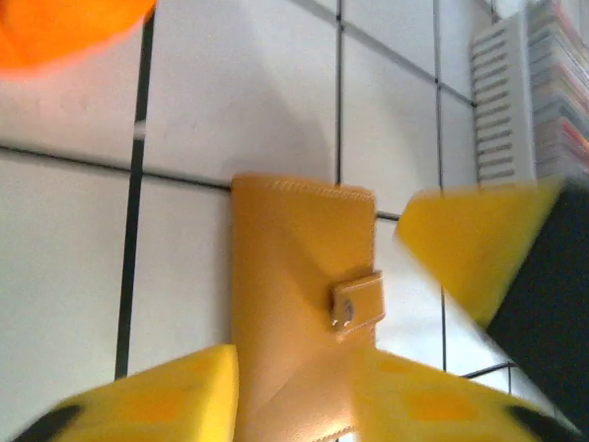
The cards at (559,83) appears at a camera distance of 10.5 in.
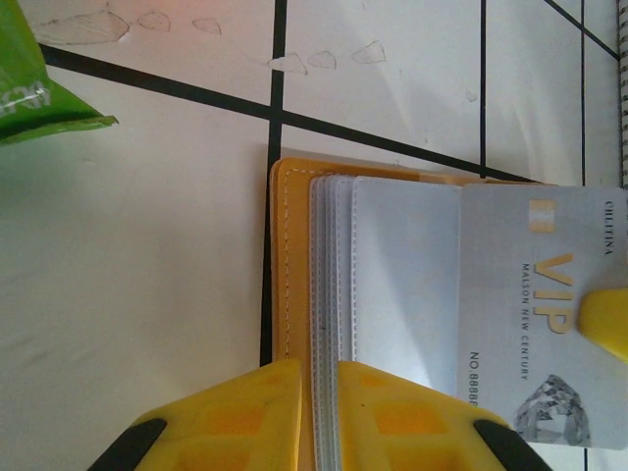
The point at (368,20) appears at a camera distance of 5.1 in.
